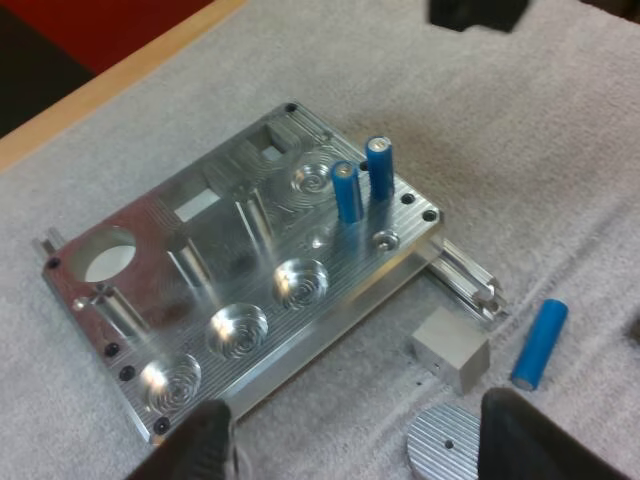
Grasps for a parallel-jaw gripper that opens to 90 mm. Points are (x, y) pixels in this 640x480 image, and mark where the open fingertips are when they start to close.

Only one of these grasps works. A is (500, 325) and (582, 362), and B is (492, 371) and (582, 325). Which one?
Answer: A

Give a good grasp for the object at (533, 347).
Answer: [[510, 334], [568, 358]]

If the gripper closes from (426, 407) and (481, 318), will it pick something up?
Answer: Yes

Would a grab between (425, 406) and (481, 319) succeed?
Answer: Yes

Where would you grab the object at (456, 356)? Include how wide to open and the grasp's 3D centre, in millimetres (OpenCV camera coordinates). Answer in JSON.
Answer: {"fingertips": [[421, 395], [473, 319]], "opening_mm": 68, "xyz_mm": [79, 72, 416]}

